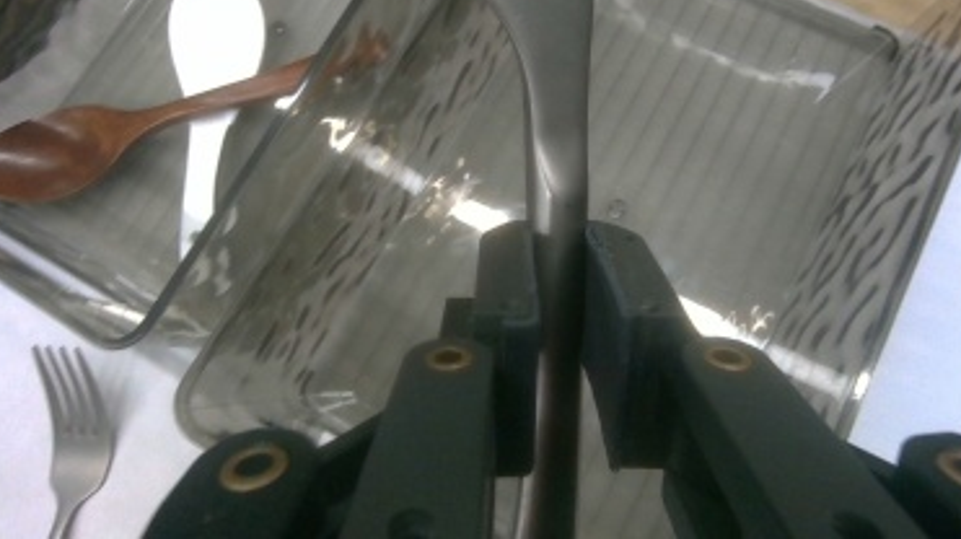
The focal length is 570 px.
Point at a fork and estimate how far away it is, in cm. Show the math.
Position in the image: (79, 415)
Edge pixels: (68, 350), (83, 502)
Size in the image = √((83 − 68)² + (502 − 350)²) = 153 px
True size ≈ 6.0 cm
Distance from the camera = focal length × true size / size in the image = 570 × 6.0 / 153 = 22.4 cm
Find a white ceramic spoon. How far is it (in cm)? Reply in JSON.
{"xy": [216, 14], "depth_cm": 24.2}
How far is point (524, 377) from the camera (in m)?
0.071
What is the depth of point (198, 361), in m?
0.148
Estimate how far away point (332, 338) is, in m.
0.223
